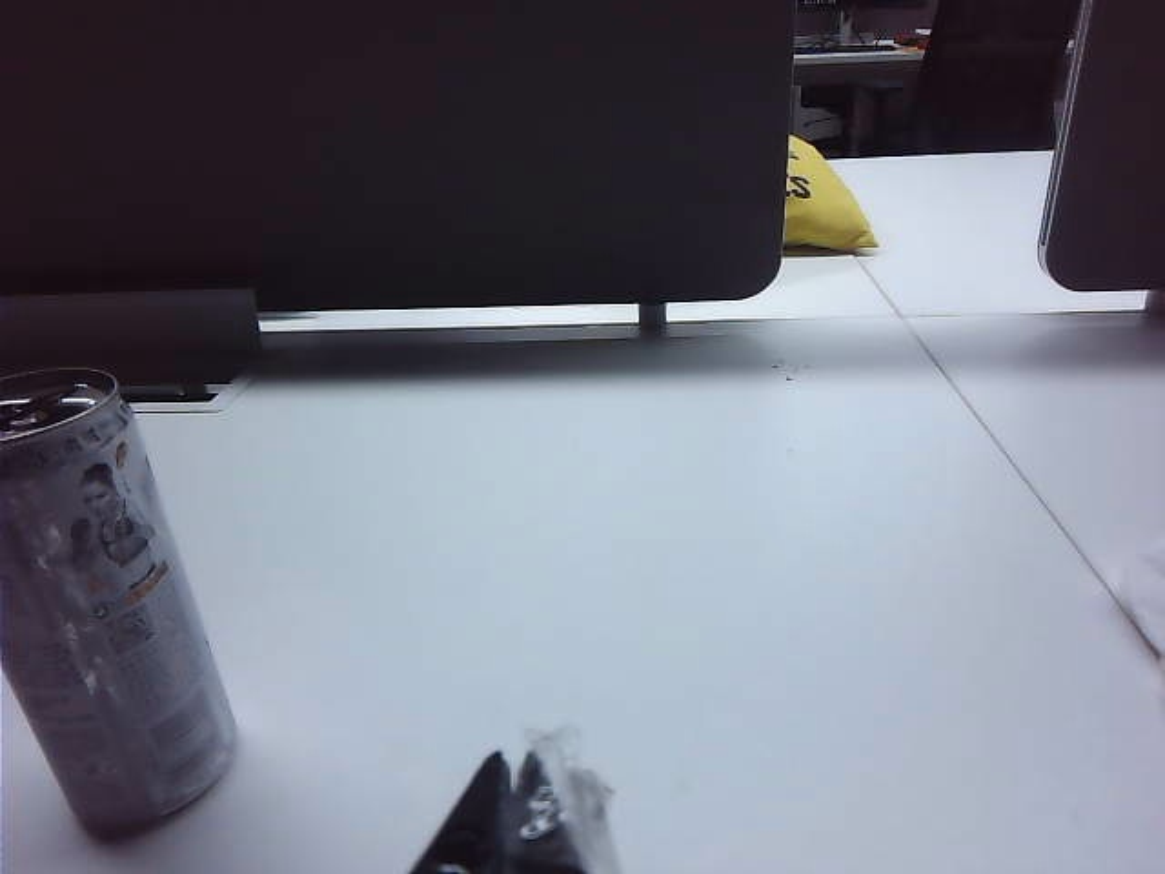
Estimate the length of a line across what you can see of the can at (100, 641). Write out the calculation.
Physical size ≈ 15.3 cm
Endpoints: (13, 375), (160, 821)
Apparent size = √((160 - 13)² + (821 - 375)²) = 470 px
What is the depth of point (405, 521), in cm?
44.1
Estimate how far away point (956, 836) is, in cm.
26.3
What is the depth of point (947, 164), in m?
1.238
